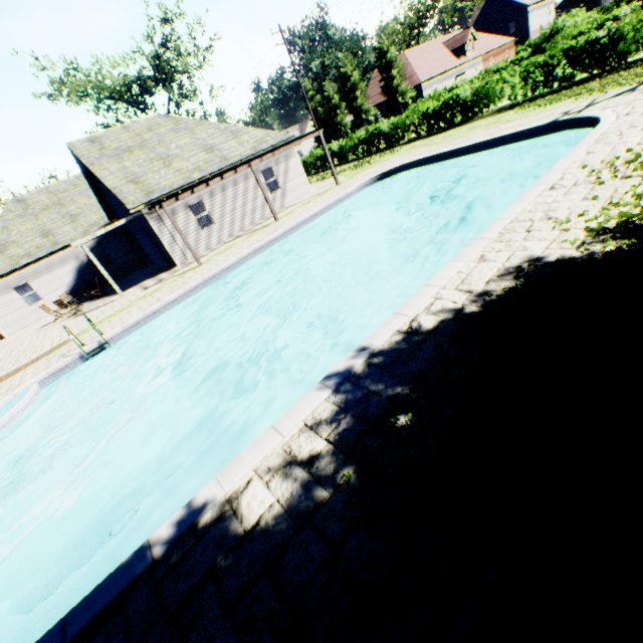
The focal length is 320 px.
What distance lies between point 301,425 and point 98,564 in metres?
5.43

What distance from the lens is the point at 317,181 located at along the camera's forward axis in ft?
83.1

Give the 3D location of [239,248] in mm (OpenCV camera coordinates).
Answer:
(-3826, -3404, 15023)

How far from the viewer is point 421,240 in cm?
1483

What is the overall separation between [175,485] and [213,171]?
16269 millimetres

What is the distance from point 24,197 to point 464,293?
32.6 m

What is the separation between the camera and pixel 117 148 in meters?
18.1

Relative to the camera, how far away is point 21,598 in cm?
588

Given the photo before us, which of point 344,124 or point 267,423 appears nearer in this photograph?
point 267,423

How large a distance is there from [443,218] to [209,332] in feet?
41.8

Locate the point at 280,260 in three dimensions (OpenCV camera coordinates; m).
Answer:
(-1.86, -2.77, 14.67)

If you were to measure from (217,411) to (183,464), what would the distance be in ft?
5.39

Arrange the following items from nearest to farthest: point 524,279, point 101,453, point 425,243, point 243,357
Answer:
point 524,279 < point 101,453 < point 243,357 < point 425,243

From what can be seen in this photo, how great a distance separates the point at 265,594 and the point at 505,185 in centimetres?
1604

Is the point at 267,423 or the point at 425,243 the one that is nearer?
the point at 267,423

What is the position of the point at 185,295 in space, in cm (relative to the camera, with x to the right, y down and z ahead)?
(-527, -99, 1245)

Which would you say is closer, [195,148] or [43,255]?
[195,148]

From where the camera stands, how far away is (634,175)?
19.0 ft

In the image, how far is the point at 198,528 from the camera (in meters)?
3.25

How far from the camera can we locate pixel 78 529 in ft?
22.4

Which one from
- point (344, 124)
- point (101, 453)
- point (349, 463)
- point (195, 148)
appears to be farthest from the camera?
point (344, 124)

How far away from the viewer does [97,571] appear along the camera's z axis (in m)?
5.81

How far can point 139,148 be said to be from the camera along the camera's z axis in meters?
18.3
